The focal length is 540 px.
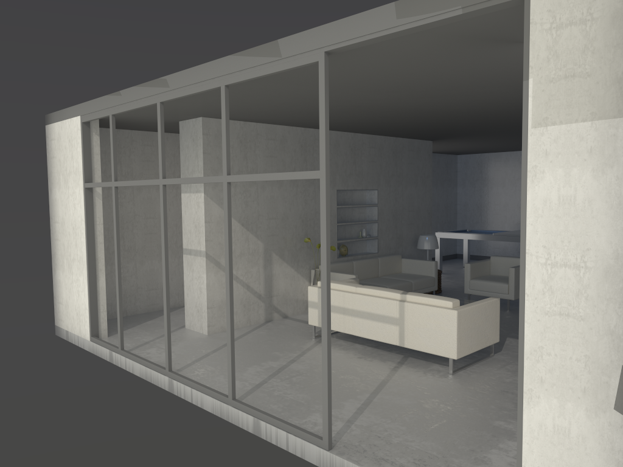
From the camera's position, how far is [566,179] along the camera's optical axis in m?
2.27

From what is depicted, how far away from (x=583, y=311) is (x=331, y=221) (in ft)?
18.0

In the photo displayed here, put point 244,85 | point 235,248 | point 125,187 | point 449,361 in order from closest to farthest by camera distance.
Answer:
point 244,85
point 449,361
point 235,248
point 125,187

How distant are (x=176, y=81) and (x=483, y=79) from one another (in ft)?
8.07

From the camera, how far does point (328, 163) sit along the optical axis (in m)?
3.29

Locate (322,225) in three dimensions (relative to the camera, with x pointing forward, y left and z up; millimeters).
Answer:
(3323, -69, 51)

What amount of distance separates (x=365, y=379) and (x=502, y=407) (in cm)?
117

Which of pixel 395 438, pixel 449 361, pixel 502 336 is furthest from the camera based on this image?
pixel 502 336

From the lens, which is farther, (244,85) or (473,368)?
(473,368)

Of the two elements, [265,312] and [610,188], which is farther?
[265,312]

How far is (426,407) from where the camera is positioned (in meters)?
4.08

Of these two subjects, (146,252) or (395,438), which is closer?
(395,438)

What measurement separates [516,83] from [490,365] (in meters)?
2.55

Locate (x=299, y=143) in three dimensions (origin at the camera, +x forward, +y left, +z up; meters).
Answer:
(7.14, 0.16, 1.20)

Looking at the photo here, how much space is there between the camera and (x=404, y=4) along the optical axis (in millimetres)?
2789

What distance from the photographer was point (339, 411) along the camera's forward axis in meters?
4.02

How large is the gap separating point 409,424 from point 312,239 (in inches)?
152

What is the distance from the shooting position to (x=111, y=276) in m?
7.11

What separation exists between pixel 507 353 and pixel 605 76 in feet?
12.6

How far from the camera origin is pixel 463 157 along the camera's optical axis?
42.2 ft

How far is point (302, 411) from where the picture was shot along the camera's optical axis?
4.03 metres

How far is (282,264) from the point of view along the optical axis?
7026 mm

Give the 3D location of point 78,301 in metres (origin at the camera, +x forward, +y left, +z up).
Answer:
(6.24, 2.70, -0.79)
